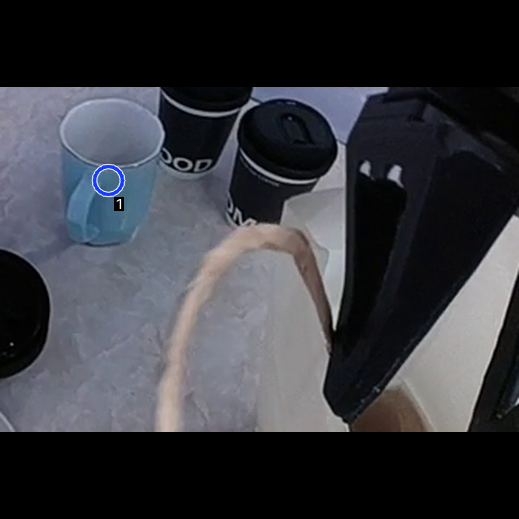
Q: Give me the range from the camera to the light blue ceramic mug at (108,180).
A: 15.3 in.
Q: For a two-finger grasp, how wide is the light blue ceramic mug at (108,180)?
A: 2.9 in.
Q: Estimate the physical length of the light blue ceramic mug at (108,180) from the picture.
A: 4.9 in.
